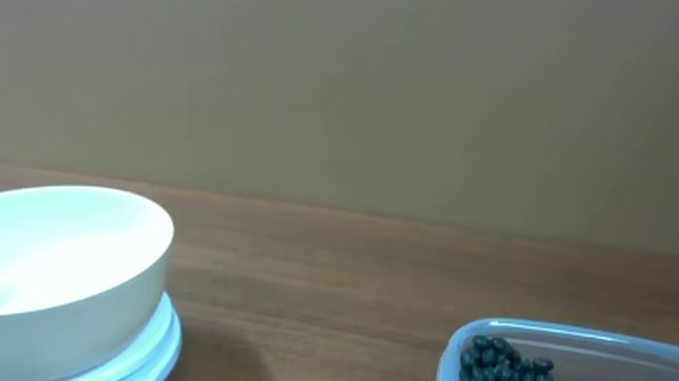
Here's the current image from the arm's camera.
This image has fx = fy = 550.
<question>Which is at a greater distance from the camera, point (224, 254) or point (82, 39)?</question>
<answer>point (82, 39)</answer>
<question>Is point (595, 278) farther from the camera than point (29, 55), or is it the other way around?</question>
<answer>point (29, 55)</answer>
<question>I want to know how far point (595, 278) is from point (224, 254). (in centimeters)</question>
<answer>35.8cm</answer>
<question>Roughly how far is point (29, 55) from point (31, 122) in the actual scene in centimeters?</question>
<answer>8.8cm</answer>
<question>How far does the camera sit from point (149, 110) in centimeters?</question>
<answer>65.7cm</answer>
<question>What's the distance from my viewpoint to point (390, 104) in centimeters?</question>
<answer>59.5cm</answer>
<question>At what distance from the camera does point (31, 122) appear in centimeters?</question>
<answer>69.8cm</answer>
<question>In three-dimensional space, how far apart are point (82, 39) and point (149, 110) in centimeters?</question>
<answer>11.1cm</answer>
